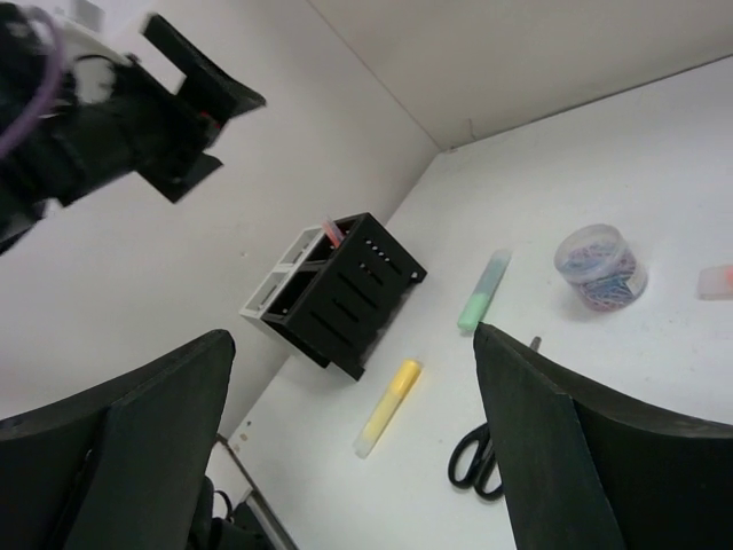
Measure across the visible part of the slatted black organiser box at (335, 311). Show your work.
True size ≈ 21.3 cm
Edge pixels: (305, 352), (392, 237)
Apparent size = √((392 − 305)² + (352 − 237)²) = 144 px
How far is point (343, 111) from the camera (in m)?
0.898
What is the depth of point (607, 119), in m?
0.595
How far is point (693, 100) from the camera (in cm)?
49.9
